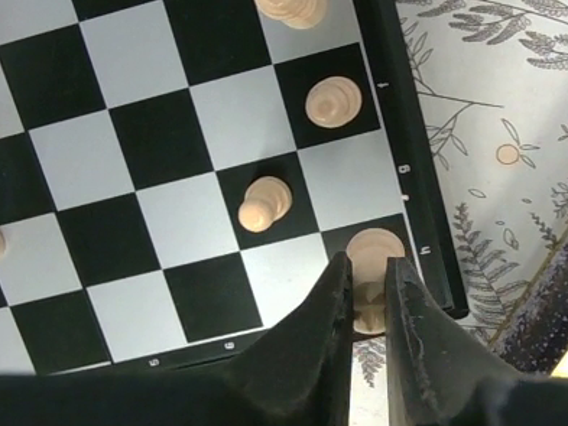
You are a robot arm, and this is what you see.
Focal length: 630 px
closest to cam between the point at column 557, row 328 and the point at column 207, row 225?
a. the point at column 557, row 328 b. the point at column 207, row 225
a
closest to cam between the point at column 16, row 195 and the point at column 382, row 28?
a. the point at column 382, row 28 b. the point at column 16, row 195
a
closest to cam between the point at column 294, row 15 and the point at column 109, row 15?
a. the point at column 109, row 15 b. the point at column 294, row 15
b
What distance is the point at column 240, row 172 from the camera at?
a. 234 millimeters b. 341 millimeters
a
